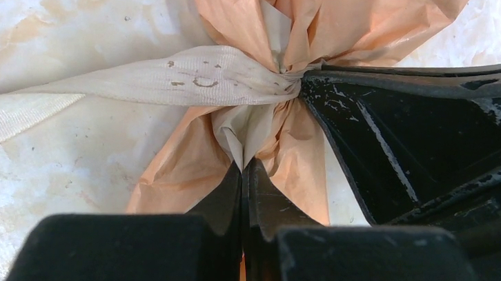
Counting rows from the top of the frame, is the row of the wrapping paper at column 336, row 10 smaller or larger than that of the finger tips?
smaller
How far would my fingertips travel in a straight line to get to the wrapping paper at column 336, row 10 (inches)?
3.3
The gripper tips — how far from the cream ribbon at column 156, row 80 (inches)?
2.3
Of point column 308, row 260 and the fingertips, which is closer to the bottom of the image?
point column 308, row 260
